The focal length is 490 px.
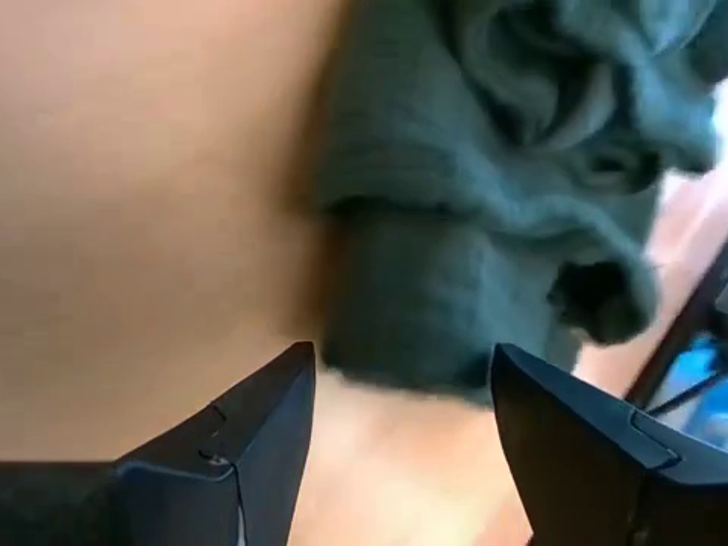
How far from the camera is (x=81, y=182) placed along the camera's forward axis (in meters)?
0.085

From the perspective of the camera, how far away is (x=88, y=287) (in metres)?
0.089

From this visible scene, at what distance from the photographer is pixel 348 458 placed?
0.500 feet

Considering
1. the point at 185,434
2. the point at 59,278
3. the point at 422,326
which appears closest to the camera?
the point at 185,434

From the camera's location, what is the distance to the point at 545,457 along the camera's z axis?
0.080m

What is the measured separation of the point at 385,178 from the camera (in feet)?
0.385

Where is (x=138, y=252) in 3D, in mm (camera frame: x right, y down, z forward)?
(-44, -4, 94)

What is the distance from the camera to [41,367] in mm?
86

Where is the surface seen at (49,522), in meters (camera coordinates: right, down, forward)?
(-0.024, 0.019, 0.036)

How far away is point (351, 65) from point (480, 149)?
0.128ft

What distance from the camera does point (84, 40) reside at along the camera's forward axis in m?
0.082

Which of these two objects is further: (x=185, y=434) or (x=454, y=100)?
(x=454, y=100)

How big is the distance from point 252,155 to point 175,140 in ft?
0.058

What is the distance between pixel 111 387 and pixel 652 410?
12.80 inches

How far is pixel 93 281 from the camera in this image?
8.9 centimetres

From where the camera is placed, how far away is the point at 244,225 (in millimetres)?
109

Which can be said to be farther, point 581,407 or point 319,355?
point 319,355

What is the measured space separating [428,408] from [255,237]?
0.321ft

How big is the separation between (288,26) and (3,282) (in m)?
0.076

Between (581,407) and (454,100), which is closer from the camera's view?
(581,407)

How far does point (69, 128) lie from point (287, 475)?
6.9 centimetres

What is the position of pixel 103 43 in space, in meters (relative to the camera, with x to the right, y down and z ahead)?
(-0.046, -0.041, 0.085)

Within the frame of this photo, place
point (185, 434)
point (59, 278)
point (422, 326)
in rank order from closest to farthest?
point (185, 434) → point (59, 278) → point (422, 326)
